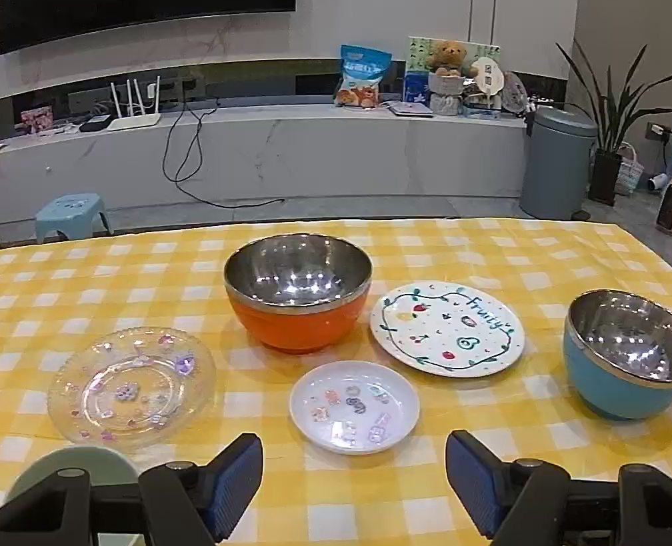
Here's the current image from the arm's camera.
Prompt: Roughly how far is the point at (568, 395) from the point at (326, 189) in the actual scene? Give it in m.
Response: 1.494 m

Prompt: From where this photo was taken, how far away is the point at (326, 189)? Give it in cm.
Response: 179.8 cm

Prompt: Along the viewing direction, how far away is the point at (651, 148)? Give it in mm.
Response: 2012 mm

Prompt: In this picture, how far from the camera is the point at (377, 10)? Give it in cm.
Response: 171.1 cm

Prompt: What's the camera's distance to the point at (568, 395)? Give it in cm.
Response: 37.9 cm

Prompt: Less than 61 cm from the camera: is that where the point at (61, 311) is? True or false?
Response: true

